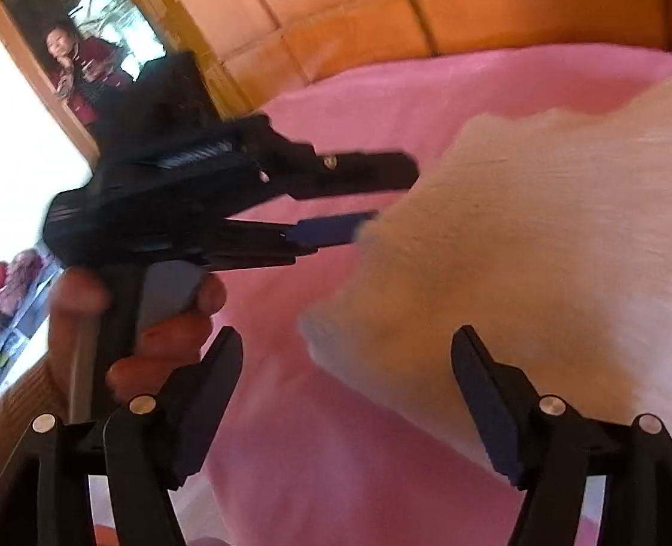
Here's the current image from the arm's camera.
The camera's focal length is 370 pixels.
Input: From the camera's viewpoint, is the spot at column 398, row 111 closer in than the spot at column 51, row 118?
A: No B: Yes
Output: B
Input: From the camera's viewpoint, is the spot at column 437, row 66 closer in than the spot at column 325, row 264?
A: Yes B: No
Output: B
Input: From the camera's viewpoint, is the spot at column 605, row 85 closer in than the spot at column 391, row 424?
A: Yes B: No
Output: B
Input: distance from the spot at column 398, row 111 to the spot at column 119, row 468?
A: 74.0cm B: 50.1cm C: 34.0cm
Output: B
